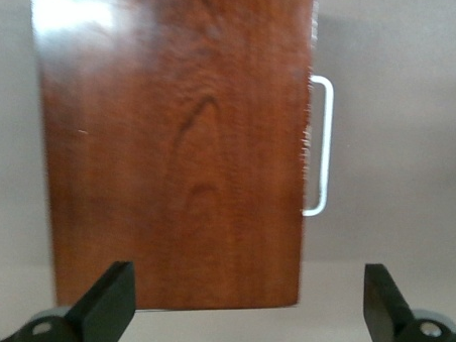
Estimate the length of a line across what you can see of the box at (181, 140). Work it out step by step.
Real size ~ 25.3 cm
Edge pixels: (44, 133), (305, 147)
Apparent size = sqrt((305 - 44)**2 + (147 - 133)**2) = 261 px
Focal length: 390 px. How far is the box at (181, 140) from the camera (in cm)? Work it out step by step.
Distance from the camera = focal length * real size / apparent size = 390 * 25.3 / 261 = 37.8 cm
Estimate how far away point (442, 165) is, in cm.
64.4
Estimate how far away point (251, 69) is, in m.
0.378
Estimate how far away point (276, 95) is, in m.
0.384
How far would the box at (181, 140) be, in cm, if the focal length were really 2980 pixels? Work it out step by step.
Distance from the camera = focal length * real size / apparent size = 2980 * 25.3 / 261 = 288.9 cm
